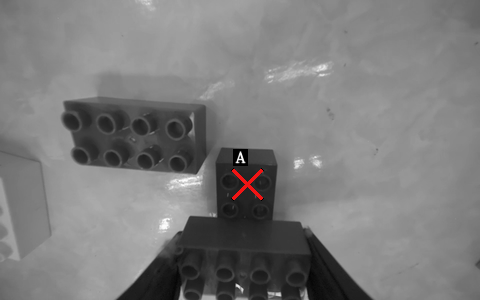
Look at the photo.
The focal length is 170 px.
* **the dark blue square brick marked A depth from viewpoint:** 9 cm.
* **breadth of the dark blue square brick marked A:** 3 cm.
